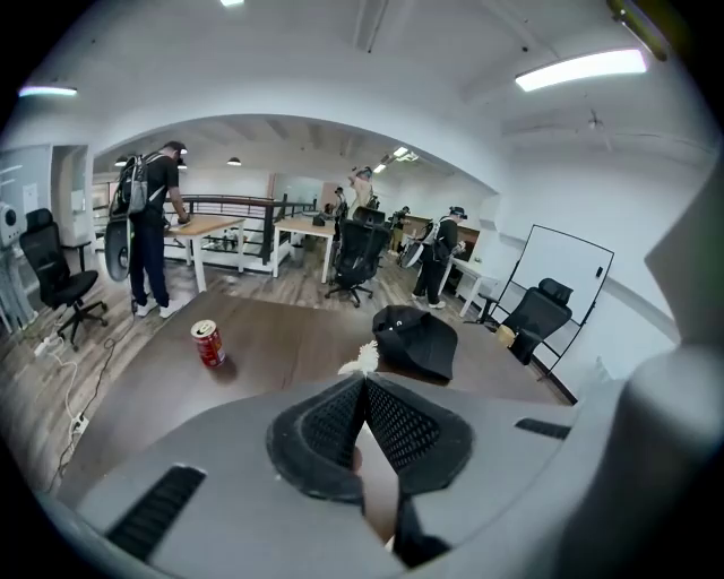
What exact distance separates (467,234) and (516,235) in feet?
3.829

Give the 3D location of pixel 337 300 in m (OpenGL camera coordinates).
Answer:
(-0.304, -0.158, -2.063)

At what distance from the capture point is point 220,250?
6.985 ft

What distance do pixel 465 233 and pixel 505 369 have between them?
357.4cm

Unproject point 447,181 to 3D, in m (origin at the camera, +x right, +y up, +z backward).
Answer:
(2.221, 2.778, -3.748)

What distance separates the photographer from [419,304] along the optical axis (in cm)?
249.1

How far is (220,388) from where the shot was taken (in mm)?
233

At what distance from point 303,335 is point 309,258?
2.945 meters

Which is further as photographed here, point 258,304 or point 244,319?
point 258,304

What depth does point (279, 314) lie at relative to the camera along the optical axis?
0.473 m

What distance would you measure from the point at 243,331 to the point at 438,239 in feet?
7.924

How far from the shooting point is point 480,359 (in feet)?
1.615

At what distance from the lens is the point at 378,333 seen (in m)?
0.360

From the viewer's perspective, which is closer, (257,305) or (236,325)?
(236,325)

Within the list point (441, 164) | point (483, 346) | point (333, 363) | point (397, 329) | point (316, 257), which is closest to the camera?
point (333, 363)

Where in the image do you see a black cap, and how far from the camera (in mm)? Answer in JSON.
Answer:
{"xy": [416, 339], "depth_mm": 450}

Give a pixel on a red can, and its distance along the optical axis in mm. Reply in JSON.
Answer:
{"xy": [207, 344], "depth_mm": 238}

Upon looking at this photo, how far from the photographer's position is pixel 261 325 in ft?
1.361

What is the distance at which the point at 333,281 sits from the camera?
2495 millimetres
